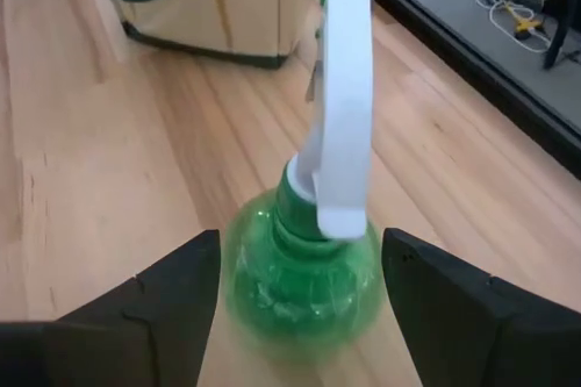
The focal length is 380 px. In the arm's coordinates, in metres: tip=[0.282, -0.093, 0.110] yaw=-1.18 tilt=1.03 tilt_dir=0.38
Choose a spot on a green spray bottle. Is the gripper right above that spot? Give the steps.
Green spray bottle: at (301, 242)
Going straight down, the gripper lands at: (288, 326)
Gap right in the picture ≈ 0.004 m
Gap up in the picture ≈ 0.019 m
Picture right, in the arm's axes = (cos(yaw), sin(yaw)) = (cos(-1.18), sin(-1.18)) = (0.381, -0.925)
Picture up, in the arm's axes = (-sin(yaw), cos(yaw)) = (0.925, 0.381)
Move = gap right * picture right + gap up * picture up = 0.004 * (0.381, -0.925) + 0.019 * (0.925, 0.381) = (0.019, 0.004) m
New position = tip + move = (0.282, -0.093) + (0.019, 0.004) = (0.301, -0.089) m
Distance to move = sqrt(0.019^2 + 0.004^2) = 0.019 m
Lined up (within 0.02 m)? 0.019 < 0.02, so yes
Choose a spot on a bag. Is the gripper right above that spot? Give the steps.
Bag: at (227, 14)
Going straight down, the gripper lands at: (288, 326)
Gap right in the picture ≈ -0.042 m
Gap up in the picture ≈ 0.241 m
Picture right, in the arm's axes = (cos(yaw), sin(yaw)) = (cos(-1.18), sin(-1.18)) = (0.381, -0.925)
Picture up, in the arm's axes = (-sin(yaw), cos(yaw)) = (0.925, 0.381)
Move = gap right * picture right + gap up * picture up = -0.042 * (0.381, -0.925) + 0.241 * (0.925, 0.381) = (0.207, 0.131) m
New position = tip + move = (0.282, -0.093) + (0.207, 0.131) = (0.489, 0.038) m
Distance to move = sqrt(0.207^2 + 0.131^2) = 0.245 m
Lined up (within 0.02 m)? 0.245 >= 0.02, so no
